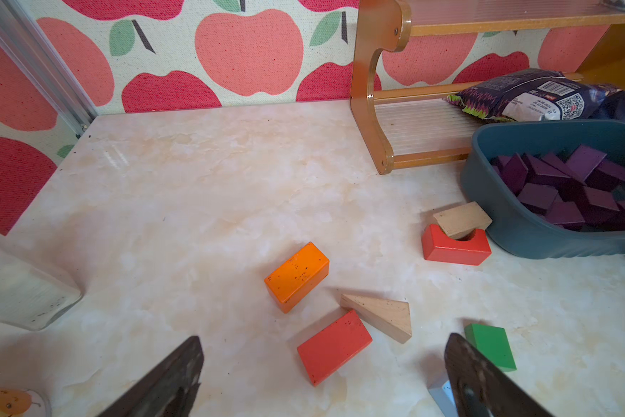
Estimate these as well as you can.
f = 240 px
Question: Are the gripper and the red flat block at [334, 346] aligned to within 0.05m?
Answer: no

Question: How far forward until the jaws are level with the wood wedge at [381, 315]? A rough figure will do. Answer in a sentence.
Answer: The approach depth from the fingertips to the wood wedge at [381, 315] is about 0.08m.

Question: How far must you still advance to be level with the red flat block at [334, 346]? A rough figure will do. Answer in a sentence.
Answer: The red flat block at [334, 346] lies ahead of the gripper tips, along the gripper axis, by 0.07m.

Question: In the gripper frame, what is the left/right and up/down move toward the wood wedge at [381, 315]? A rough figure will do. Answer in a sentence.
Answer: To line the gripper up with the wood wedge at [381, 315] in its own frame, it should move 0.05m to the right and 0.08m down.

